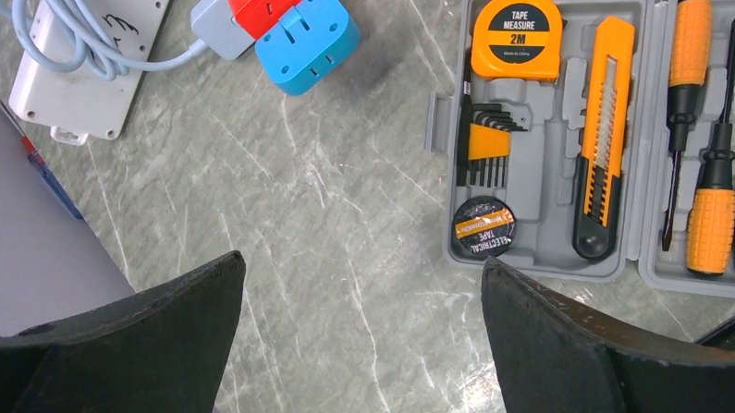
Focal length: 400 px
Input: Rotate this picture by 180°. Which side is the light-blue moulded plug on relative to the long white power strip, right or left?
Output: left
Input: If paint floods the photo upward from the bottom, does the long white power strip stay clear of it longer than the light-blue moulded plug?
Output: no
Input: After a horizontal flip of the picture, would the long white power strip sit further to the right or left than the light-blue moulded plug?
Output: right
